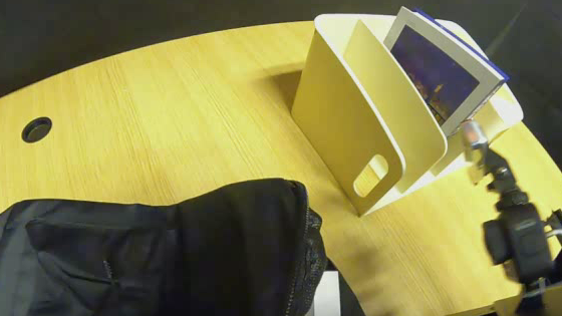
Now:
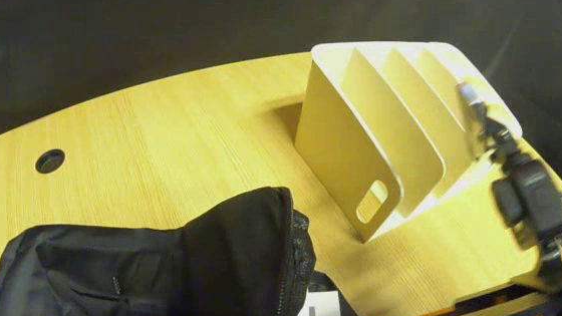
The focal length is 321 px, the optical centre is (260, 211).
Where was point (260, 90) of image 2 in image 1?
[257, 57]
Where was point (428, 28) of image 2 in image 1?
[432, 4]
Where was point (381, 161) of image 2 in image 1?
[383, 135]
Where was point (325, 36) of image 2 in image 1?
[327, 6]
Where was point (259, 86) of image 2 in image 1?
[256, 53]
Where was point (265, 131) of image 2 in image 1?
[261, 99]
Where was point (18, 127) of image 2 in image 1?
[5, 96]
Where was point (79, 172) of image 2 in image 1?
[67, 139]
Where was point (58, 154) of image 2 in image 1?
[46, 122]
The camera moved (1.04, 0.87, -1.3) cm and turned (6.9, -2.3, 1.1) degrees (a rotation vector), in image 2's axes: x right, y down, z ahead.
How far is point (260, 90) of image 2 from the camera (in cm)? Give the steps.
Same point in image 1: (257, 57)
Lens distortion: too large to triangulate
Depth: about 61.5 cm
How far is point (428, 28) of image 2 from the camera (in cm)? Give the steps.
Same point in image 1: (432, 4)
Lens distortion: too large to triangulate
Depth: about 62.5 cm
